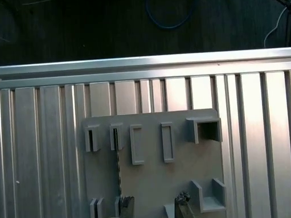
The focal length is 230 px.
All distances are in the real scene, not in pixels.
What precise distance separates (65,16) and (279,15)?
1.13 meters

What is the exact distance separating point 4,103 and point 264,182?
42.7 cm

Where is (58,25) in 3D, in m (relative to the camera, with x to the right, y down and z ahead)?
(-0.454, -0.436, 1.163)

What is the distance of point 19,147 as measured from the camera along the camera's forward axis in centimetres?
34.7

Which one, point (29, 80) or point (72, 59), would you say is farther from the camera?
point (72, 59)

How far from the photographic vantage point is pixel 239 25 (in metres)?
1.20

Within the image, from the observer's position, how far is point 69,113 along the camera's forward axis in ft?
1.15

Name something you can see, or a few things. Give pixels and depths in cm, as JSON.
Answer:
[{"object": "grey tray", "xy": [151, 185], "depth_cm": 34.4}]

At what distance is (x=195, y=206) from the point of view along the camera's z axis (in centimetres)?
33.5

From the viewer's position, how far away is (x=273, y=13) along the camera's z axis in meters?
1.21

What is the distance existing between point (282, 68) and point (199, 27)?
905mm

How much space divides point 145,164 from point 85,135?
0.328ft

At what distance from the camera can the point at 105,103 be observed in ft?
1.16

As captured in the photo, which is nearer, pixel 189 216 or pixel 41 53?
pixel 189 216

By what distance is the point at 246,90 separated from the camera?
360mm

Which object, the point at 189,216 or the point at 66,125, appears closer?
the point at 189,216

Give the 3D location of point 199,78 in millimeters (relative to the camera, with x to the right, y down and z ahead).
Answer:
(85, -48, 359)

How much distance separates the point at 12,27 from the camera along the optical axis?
1.16m
